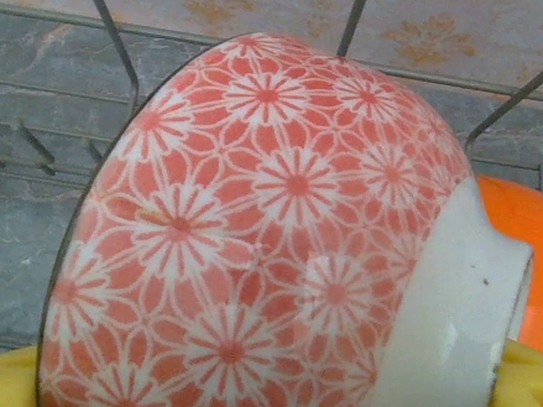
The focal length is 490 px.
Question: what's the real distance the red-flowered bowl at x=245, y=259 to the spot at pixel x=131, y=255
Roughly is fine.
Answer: About 16 mm.

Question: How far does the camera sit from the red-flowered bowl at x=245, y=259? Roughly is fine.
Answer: The red-flowered bowl at x=245, y=259 sits about 67 mm away.

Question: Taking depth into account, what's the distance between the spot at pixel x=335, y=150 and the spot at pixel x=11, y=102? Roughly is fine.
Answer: Somewhere around 311 mm.

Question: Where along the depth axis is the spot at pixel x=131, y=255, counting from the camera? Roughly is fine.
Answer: 69 mm or so.

